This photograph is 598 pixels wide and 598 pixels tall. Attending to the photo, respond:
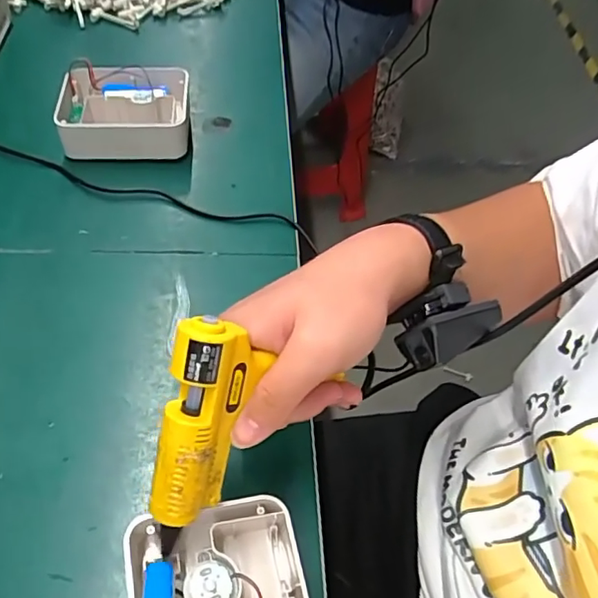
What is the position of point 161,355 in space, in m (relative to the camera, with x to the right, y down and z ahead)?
(-0.111, 0.046, 0.413)

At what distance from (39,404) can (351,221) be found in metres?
1.29

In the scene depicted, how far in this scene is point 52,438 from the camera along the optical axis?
35.8 cm

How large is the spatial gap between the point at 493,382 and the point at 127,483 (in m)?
0.36

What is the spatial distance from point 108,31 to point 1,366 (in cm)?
48.9

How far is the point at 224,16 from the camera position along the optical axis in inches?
29.38

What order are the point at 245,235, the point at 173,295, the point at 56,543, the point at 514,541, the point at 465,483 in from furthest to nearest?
the point at 245,235 > the point at 173,295 > the point at 465,483 > the point at 514,541 > the point at 56,543

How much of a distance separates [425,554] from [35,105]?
58.7cm

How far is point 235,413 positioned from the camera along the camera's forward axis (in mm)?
285

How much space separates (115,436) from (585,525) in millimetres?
293

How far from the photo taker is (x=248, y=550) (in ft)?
1.07

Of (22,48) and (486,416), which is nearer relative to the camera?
(486,416)

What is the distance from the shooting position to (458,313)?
0.35 meters

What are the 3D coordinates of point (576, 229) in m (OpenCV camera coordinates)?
(0.180, -0.042, 0.396)

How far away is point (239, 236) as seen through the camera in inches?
19.75

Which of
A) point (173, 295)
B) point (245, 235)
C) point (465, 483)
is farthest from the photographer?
point (245, 235)

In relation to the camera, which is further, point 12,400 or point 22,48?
point 22,48

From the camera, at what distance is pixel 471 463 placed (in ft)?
1.37

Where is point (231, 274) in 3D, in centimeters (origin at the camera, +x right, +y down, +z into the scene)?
(-6.4, -2.0, 48.4)

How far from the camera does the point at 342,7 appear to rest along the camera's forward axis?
111.4 centimetres

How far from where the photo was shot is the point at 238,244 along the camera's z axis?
49.5 centimetres

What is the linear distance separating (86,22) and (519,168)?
140.8 cm
